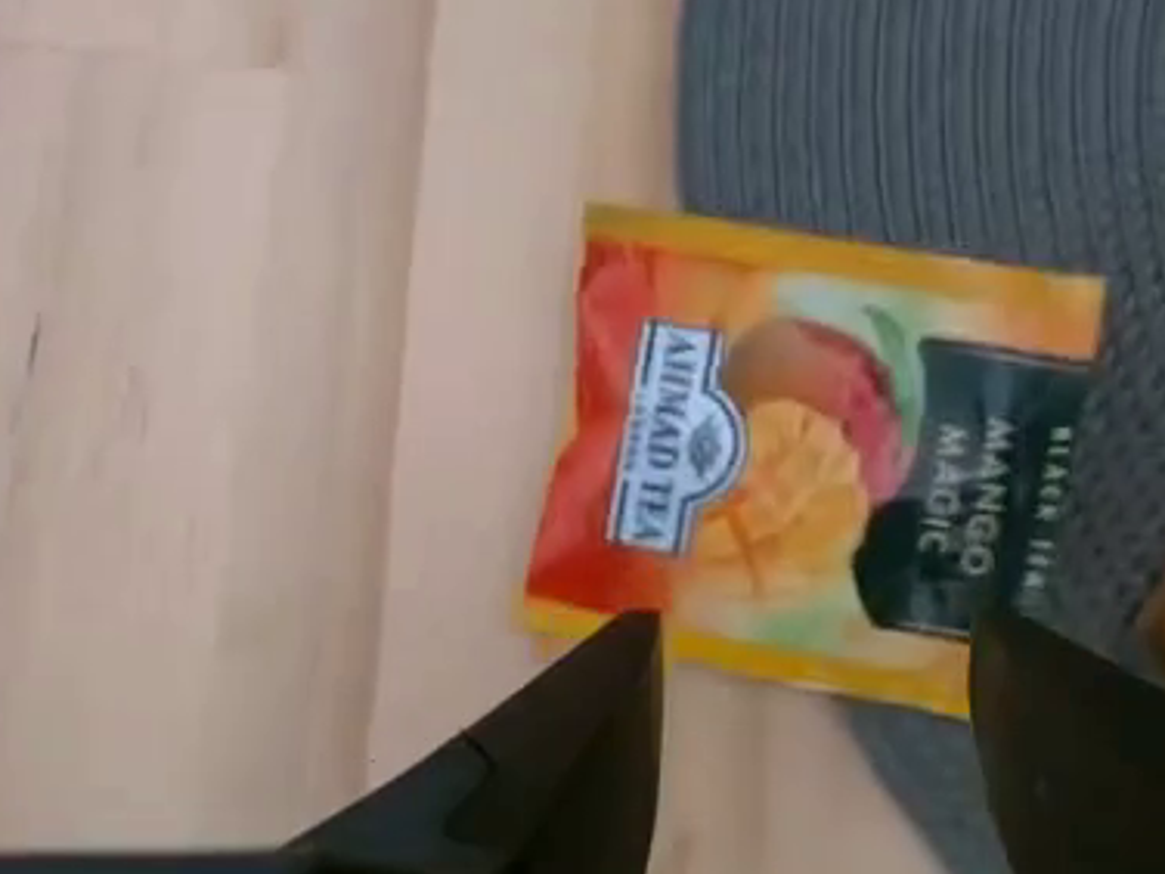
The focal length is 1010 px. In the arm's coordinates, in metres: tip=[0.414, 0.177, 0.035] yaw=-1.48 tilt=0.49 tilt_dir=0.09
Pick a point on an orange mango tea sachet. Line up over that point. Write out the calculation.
Orange mango tea sachet: at (800, 466)
Where the gripper would land: (801, 652)
Offset right in the image ≈ 0.000 m
Offset up in the image ≈ 0.027 m
Image right, in the arm's axes = (cos(yaw), sin(yaw)) = (cos(-1.48), sin(-1.48)) = (0.091, -0.996)
Image up, in the arm's axes = (-sin(yaw), cos(yaw)) = (0.996, 0.091)
Move = offset right × image right + offset up × image up = 0.000 × (0.091, -0.996) + 0.027 × (0.996, 0.091) = (0.027, 0.002) m
Goal = tip + move = (0.414, 0.177) + (0.027, 0.002) = (0.441, 0.179) m
Length of the move = √(0.027² + 0.002²) = 0.027 m
Lined up before moving (within 0.02 m)? 0.027 ≥ 0.02, so no
